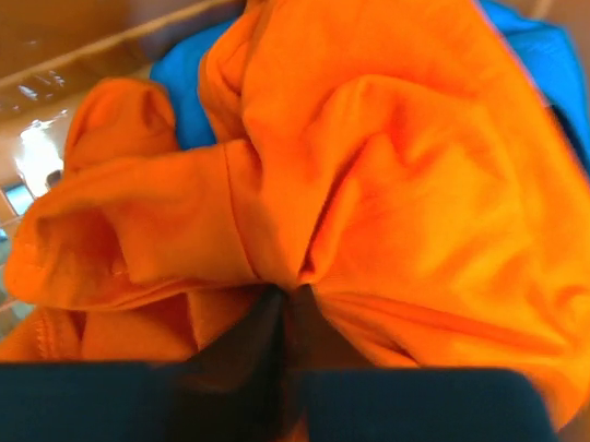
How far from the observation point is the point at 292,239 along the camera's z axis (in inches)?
4.60

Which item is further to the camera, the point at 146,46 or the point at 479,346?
the point at 146,46

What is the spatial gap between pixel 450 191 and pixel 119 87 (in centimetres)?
11.7

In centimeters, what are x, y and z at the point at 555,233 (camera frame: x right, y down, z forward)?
(7.9, 0.4, 12.6)

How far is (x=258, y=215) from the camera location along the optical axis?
0.392 feet

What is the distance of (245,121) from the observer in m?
0.124

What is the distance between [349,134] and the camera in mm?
122

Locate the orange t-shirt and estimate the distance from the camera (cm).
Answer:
(392,188), 12.0 cm

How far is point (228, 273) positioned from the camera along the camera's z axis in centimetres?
12.5

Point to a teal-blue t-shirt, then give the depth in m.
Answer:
(567, 91), 0.128 m

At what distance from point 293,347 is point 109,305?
69 mm

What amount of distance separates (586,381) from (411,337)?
60 mm

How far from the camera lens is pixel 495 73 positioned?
0.401 feet

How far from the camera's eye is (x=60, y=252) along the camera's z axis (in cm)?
13.2

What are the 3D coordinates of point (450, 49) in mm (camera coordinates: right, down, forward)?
(45, -50, 124)

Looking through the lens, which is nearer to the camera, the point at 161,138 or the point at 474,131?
the point at 474,131

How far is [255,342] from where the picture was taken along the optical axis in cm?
9.0

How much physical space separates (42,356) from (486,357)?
138 mm
